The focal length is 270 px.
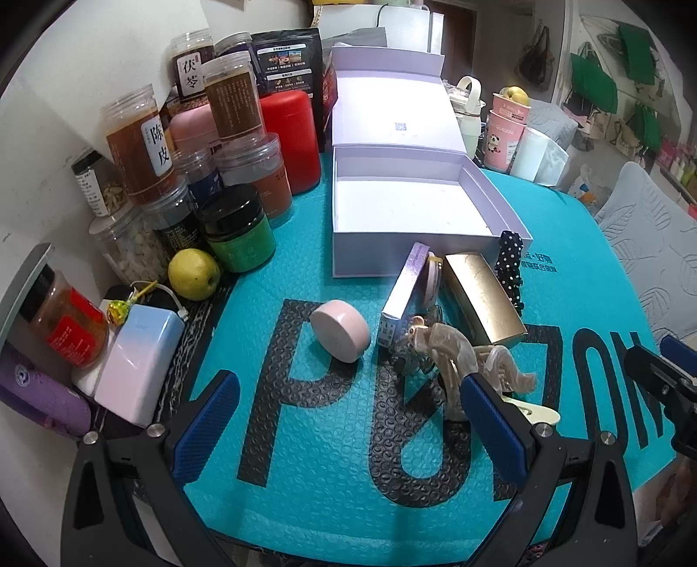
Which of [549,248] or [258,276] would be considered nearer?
[258,276]

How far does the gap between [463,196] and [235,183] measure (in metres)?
0.339

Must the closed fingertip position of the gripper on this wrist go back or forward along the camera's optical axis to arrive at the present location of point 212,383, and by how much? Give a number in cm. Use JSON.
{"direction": "back", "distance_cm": 3.8}

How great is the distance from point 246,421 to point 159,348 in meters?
0.108

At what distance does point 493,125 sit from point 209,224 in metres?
0.563

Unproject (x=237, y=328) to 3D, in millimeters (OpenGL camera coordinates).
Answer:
(-107, -32, -244)

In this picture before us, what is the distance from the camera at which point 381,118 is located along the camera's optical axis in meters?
0.377

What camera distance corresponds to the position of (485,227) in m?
0.337

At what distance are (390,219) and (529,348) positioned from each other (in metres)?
0.233

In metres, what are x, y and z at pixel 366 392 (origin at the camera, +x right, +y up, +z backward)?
(0.015, -0.078, -0.205)

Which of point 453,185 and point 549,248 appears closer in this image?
point 549,248

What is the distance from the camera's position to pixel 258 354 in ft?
0.739

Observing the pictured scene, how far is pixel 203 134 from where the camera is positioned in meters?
0.257

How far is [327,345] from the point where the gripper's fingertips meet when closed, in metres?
0.089

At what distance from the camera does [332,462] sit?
0.168m

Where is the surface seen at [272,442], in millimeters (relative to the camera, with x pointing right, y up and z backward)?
(-57, -113, -177)

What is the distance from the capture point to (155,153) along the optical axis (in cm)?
18.0

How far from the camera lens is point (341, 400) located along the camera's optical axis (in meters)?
0.201

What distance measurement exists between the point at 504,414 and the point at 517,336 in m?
0.152

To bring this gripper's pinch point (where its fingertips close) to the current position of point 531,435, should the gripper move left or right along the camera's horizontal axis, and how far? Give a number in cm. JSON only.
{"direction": "right", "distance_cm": 5.8}

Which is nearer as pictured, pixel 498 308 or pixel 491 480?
pixel 491 480

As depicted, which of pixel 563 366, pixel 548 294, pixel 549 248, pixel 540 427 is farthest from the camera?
pixel 549 248

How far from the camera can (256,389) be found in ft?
0.670

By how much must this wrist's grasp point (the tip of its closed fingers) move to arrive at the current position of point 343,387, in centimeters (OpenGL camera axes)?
(-0.3, -3.9, -7.8)

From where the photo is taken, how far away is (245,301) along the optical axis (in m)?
0.264

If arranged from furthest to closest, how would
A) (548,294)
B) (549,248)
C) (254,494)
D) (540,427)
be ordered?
(549,248) → (548,294) → (254,494) → (540,427)

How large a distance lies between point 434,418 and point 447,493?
2.54 inches
